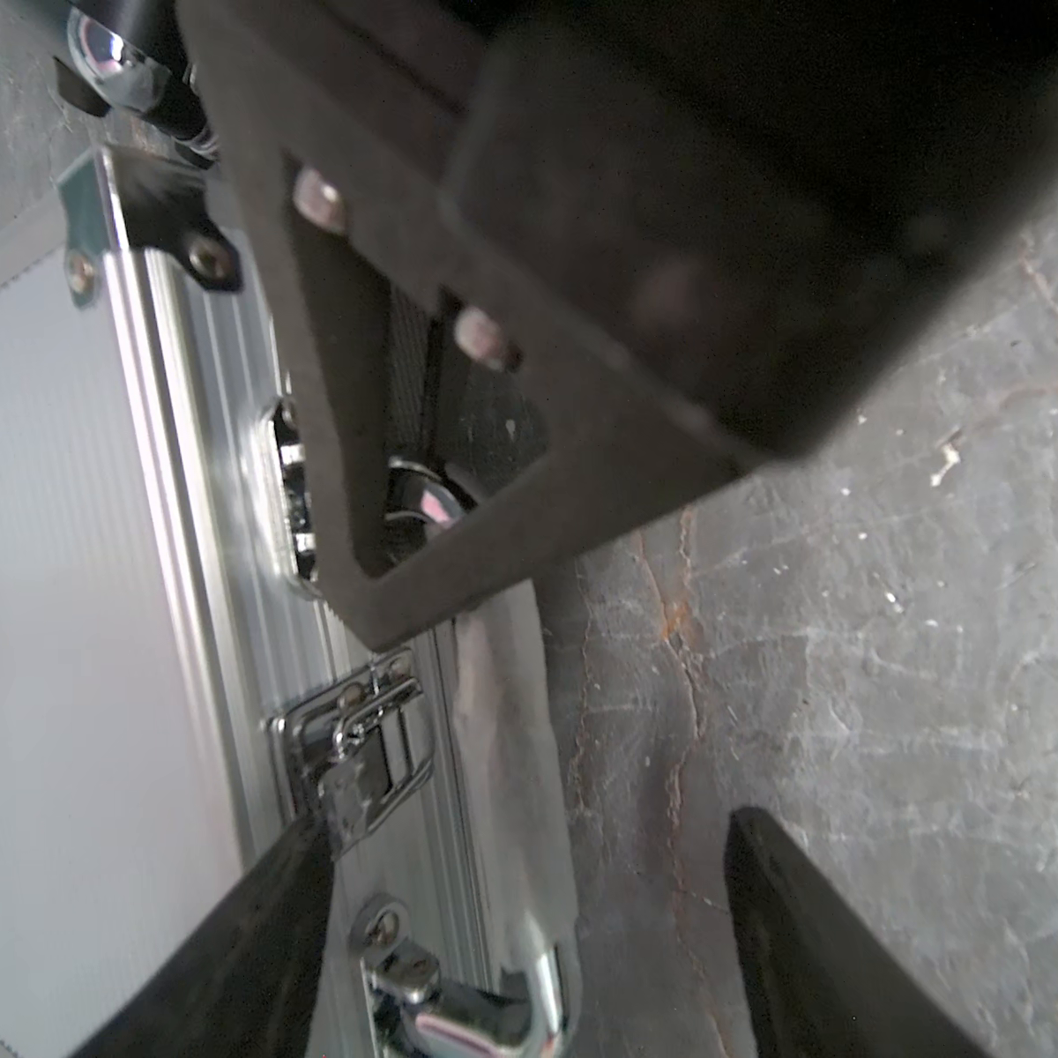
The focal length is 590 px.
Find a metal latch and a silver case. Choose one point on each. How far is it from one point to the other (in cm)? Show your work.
Metal latch: at (356, 740), depth: about 11.0 cm
Silver case: at (97, 637), depth: about 11.3 cm
Gap across the image: about 5.3 cm
Depth gap = 11.3 - 11.0 = 0.3 cm
Distance = sqrt(gap across the image^2 + depth gap^2) = sqrt(5.3^2 + 0.3^2) = 5.3 cm
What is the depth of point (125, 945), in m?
0.128
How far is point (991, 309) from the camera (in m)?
0.116
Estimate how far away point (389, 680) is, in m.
0.115
